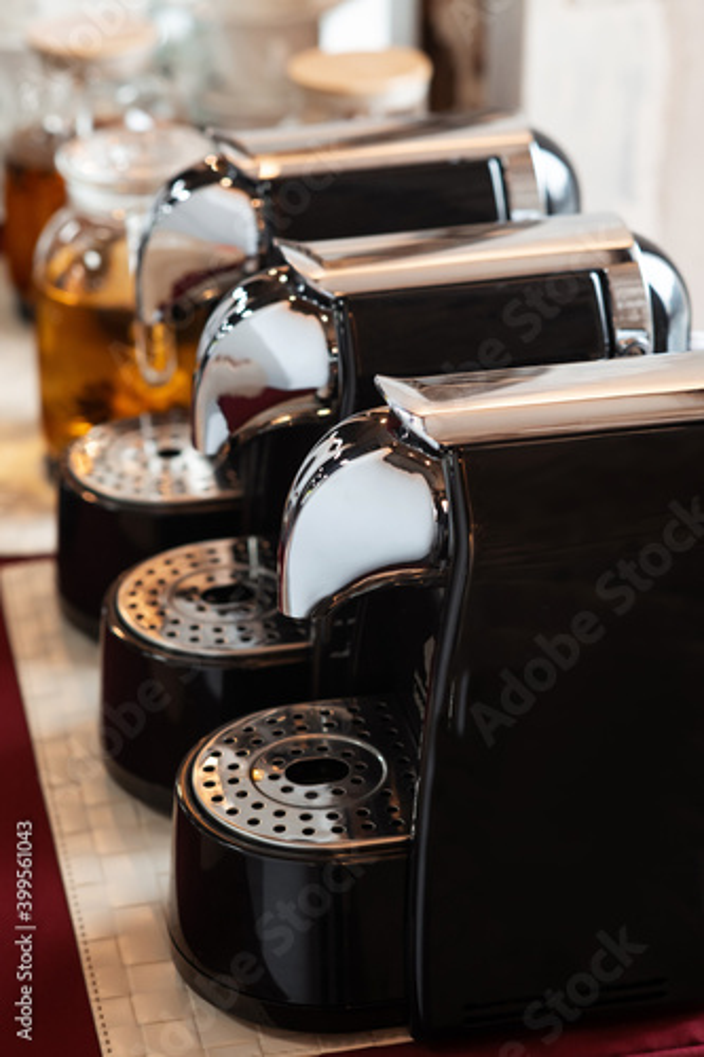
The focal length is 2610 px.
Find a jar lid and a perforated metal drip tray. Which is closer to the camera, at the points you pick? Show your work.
Jar lid: pixel (130, 159), depth ≈ 157.3 cm
Perforated metal drip tray: pixel (311, 776), depth ≈ 116.8 cm
Compare the depths: 116.8 < 157.3
Answer: perforated metal drip tray
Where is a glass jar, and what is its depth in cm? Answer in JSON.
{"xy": [106, 286], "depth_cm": 160.1}
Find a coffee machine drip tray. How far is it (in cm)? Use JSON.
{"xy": [297, 865], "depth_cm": 109.8}
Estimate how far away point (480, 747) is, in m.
1.08
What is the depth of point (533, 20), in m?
1.71
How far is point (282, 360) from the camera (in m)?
1.19
